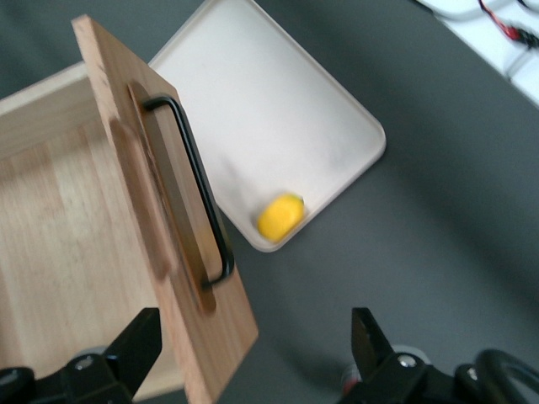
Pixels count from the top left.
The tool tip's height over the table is 36.1 centimetres.
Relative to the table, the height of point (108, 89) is 33.7 centimetres.
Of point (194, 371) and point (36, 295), point (194, 371) is higher.
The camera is 51.1 centimetres above the table.
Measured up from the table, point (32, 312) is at 22.0 centimetres.
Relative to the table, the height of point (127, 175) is 34.2 centimetres.
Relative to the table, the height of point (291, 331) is 0.0 centimetres.
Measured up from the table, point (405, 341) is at 0.0 centimetres.
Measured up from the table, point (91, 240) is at 21.7 centimetres.
